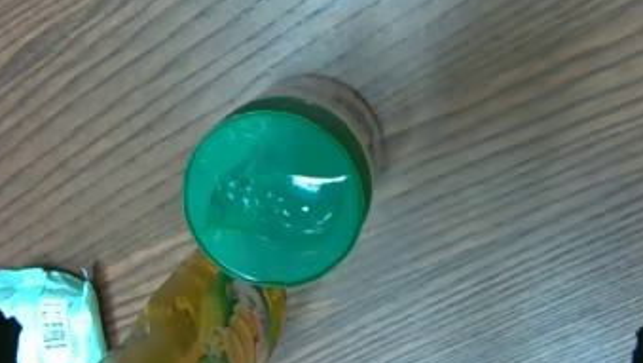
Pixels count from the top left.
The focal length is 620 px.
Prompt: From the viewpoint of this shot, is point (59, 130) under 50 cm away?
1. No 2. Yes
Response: 2

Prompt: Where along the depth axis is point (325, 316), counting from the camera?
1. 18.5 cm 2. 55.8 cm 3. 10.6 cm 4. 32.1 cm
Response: 4

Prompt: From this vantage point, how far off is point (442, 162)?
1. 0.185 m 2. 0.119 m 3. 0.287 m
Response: 3

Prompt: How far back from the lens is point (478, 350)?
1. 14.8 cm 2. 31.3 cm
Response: 2

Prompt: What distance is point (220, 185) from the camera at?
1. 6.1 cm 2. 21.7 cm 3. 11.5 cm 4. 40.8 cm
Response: 2

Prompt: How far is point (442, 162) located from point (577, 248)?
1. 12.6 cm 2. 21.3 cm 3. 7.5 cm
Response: 3

